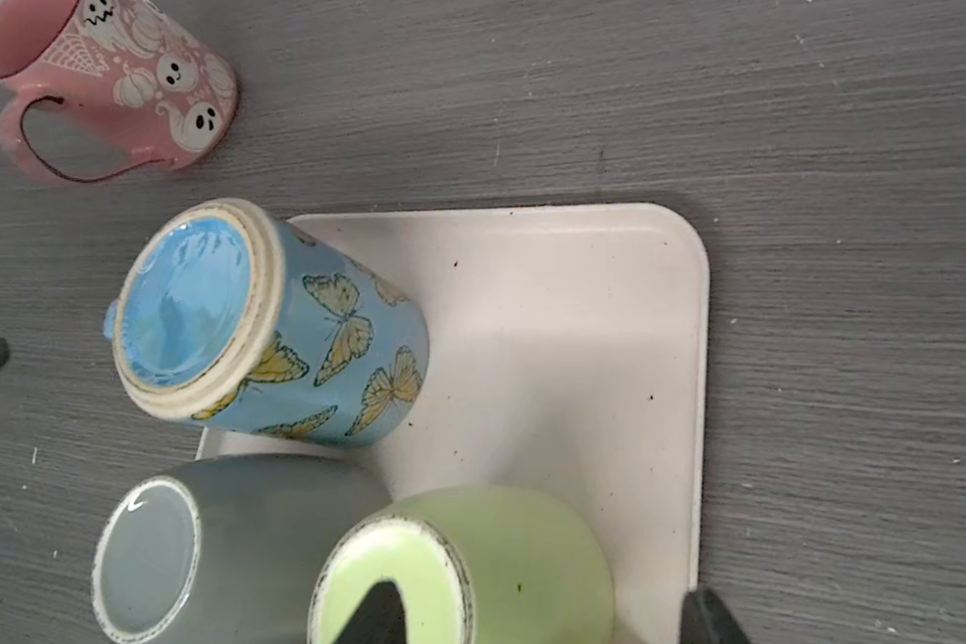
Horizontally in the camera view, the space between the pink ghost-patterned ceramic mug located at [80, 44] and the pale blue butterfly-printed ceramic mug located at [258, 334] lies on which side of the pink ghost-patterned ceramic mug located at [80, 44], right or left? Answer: Right
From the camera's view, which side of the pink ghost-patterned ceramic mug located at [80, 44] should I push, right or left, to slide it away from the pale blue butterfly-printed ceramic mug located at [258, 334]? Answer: Right
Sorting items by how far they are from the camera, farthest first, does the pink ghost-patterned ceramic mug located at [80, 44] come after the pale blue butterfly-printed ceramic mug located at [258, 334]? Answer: No
